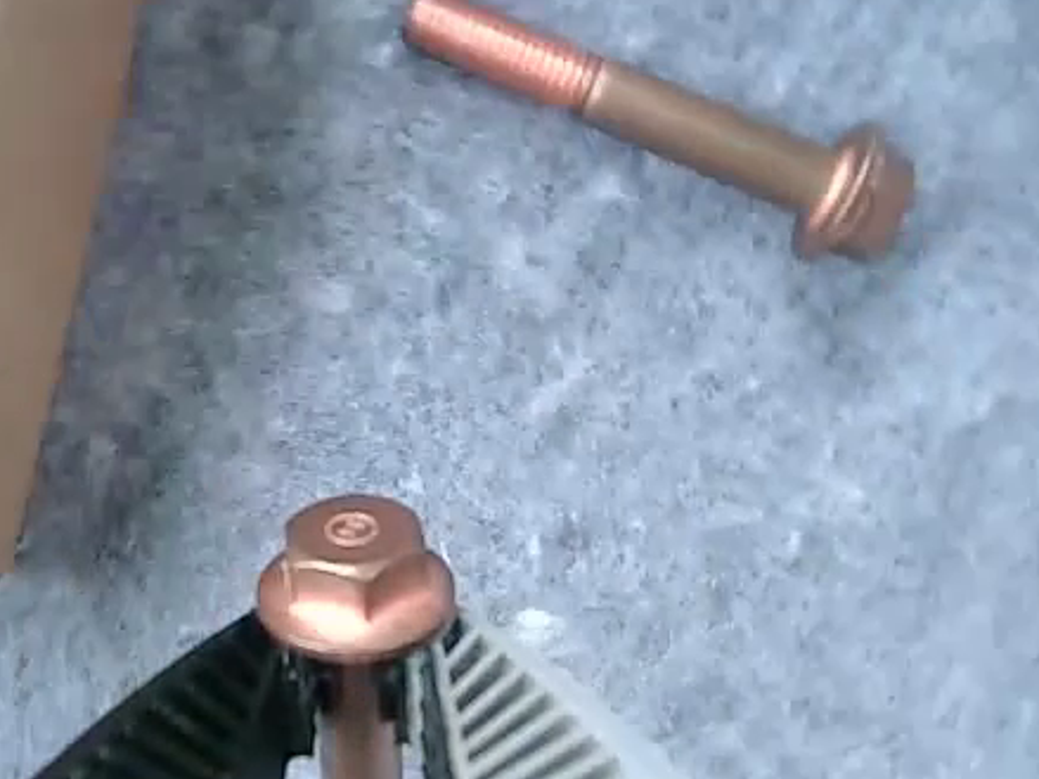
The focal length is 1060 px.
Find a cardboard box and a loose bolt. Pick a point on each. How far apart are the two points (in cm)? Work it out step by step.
Cardboard box: pixel (39, 247), depth: about 15.1 cm
Loose bolt: pixel (654, 117), depth: about 15.1 cm
Gap across the image: about 8.9 cm
Depth gap = 15.1 - 15.1 = 0.0 cm
Total distance = sqrt(gap across the image^2 + depth gap^2) = sqrt(8.9^2 + 0.0^2) = 8.9 cm
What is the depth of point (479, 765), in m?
0.099
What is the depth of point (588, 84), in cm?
15.1
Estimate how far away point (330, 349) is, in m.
0.177
